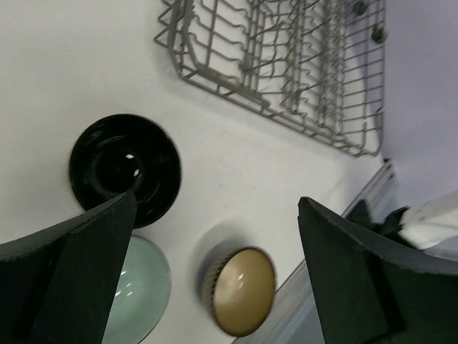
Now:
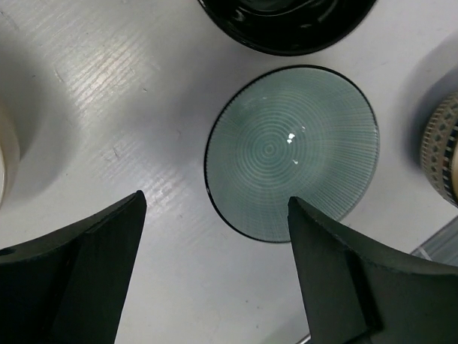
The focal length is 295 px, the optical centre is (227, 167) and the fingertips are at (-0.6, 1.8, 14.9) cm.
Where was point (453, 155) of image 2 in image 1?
[214, 293]
